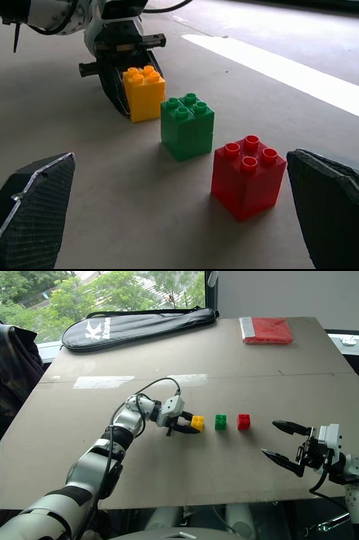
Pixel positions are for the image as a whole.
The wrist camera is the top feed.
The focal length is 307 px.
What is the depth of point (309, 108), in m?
0.285
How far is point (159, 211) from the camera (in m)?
0.192
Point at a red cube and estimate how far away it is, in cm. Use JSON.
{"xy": [247, 176], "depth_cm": 17.1}
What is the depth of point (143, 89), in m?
0.266
